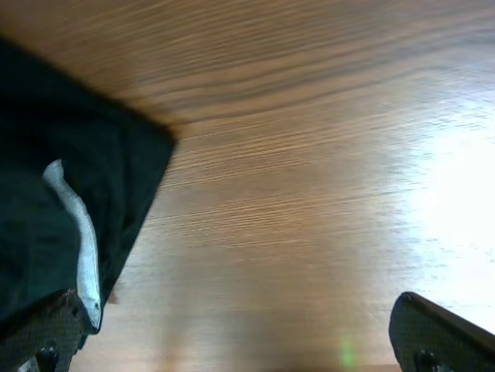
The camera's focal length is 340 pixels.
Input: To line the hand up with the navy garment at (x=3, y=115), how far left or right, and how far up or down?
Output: left by 156 mm and up by 21 mm
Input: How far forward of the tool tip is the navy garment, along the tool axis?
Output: approx. 148 mm
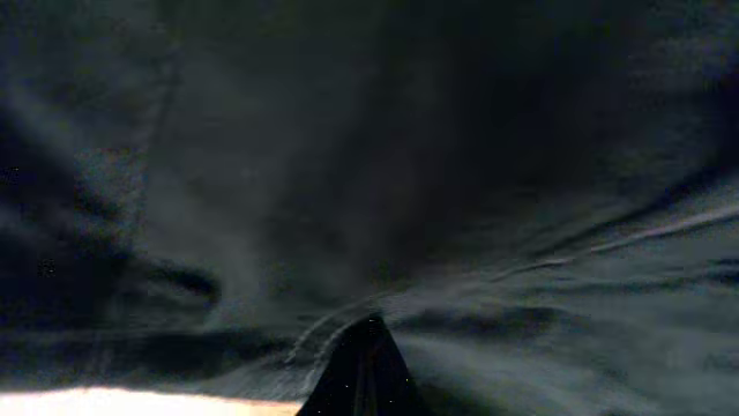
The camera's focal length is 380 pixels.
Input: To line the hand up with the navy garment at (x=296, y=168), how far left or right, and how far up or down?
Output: left by 17 mm and up by 42 mm
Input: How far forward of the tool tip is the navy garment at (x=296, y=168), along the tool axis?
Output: approx. 14 mm
